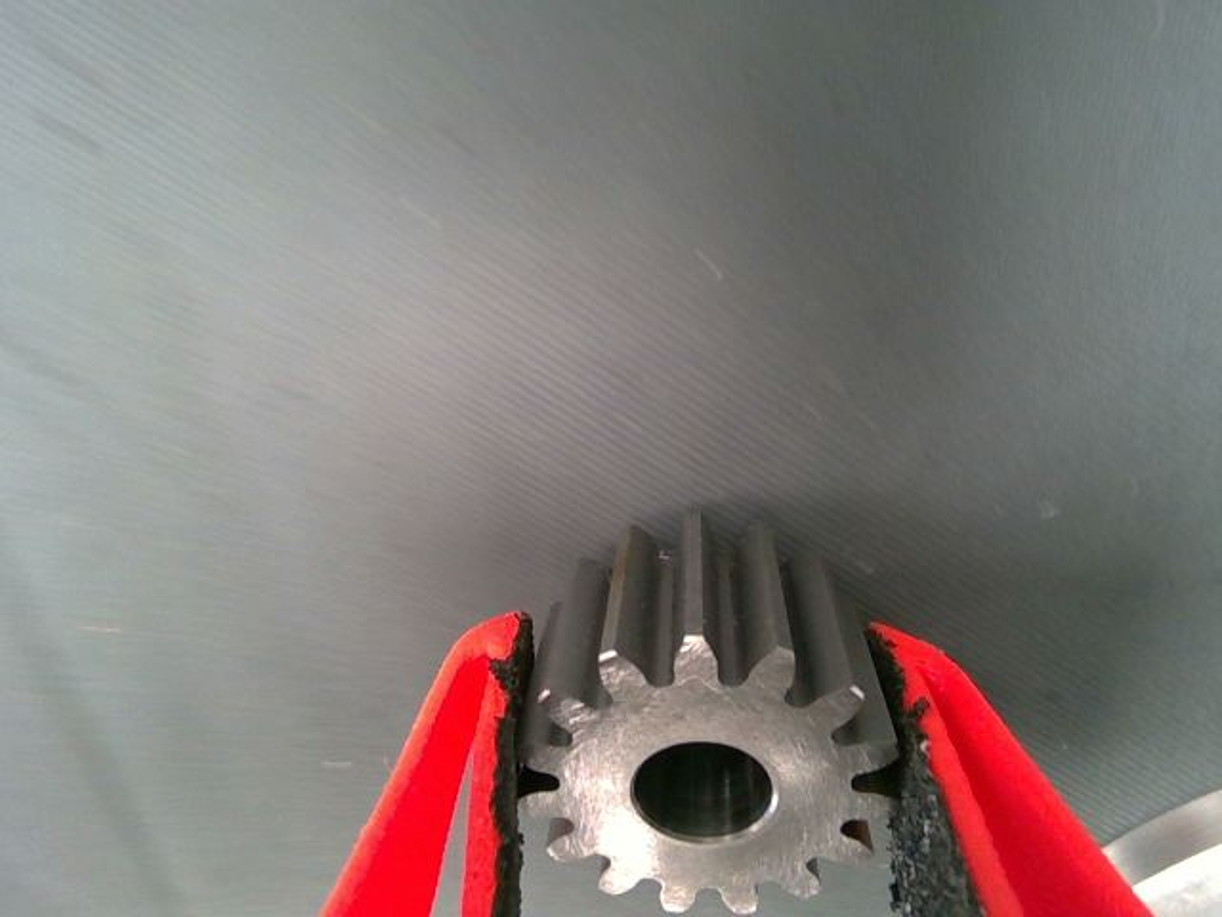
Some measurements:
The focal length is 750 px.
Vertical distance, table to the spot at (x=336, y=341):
0.0 centimetres
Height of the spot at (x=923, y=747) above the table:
3.3 centimetres
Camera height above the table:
8.9 centimetres
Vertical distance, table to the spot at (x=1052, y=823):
4.3 centimetres
